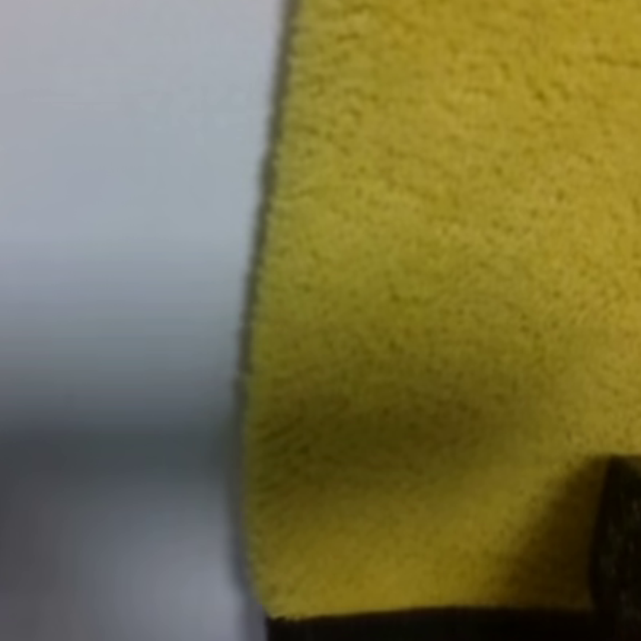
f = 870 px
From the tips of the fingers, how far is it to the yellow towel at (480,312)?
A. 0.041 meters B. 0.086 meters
A
